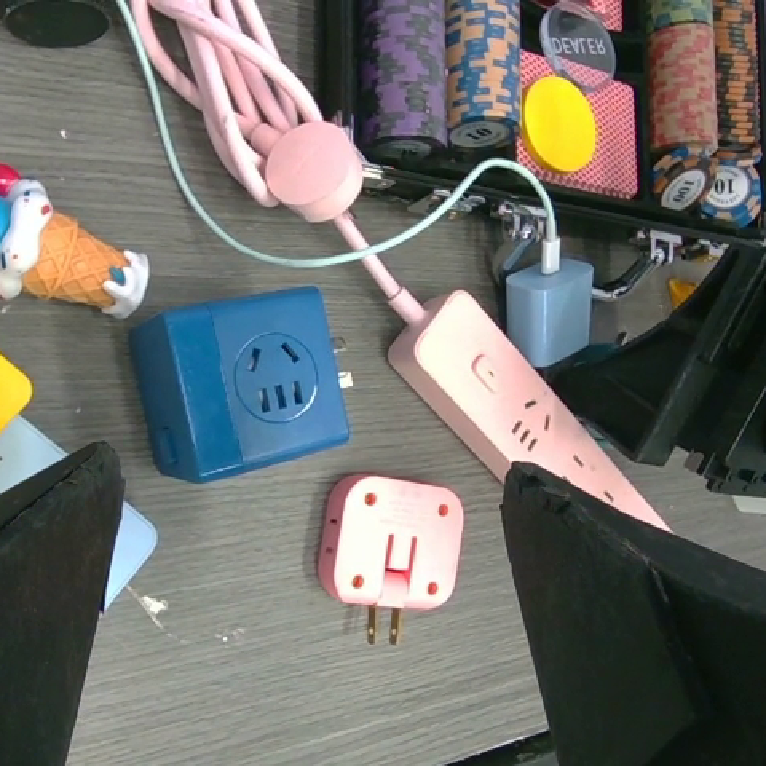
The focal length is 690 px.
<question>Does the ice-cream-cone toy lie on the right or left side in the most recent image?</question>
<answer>Left</answer>
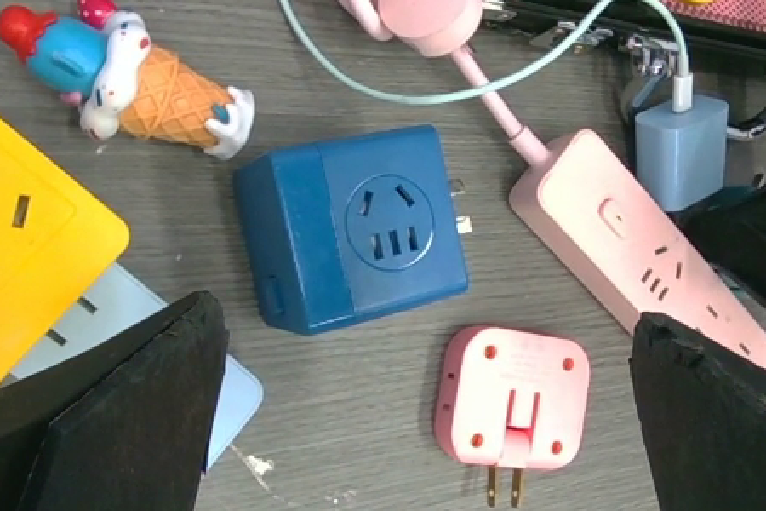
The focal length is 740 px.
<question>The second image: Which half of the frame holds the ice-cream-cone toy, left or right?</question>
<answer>Left</answer>
